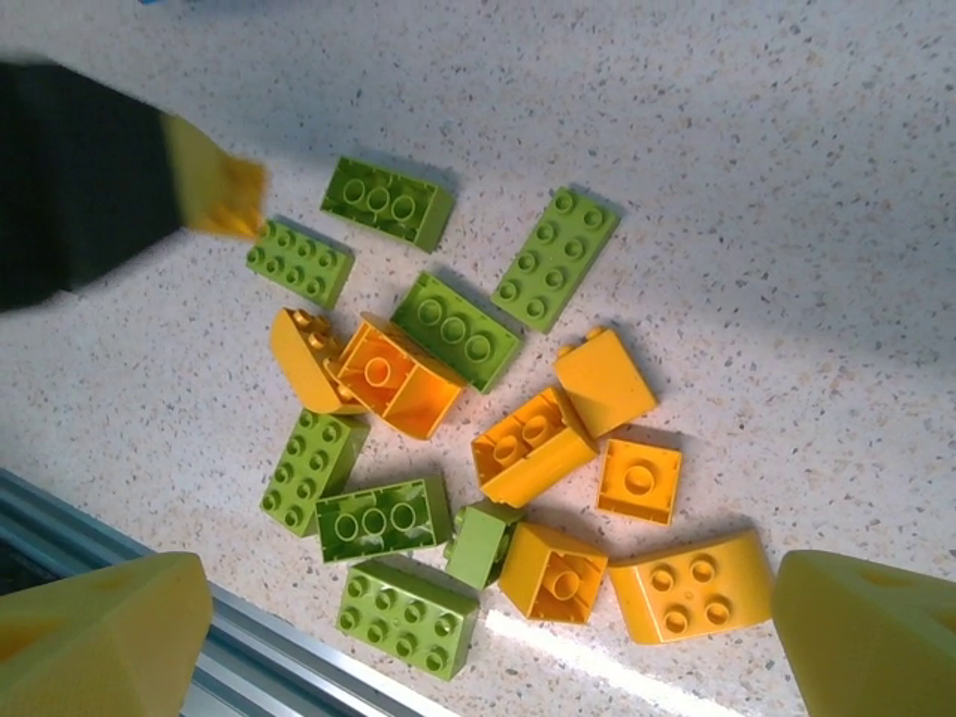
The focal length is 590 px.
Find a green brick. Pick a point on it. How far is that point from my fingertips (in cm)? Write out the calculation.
Where the fingertips would meet: at (488, 581), depth ≈ 9.3 cm
Green brick: at (575, 227), depth ≈ 27.0 cm
Ahead = object depth - fingertip depth = 27.0 - 9.3 = 17.7 cm
Right of the fingertips ≈ 4.3 cm
Down from the fingertips ≈ -9.8 cm
Straight-line distance = sqrt(ahead^2 + right^2 + down^2) = sqrt(17.7^2 + 4.3^2 + (-9.8)^2) = 20.7 cm
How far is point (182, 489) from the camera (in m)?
0.35
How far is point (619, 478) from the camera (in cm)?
25.2
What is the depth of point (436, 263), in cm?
30.5
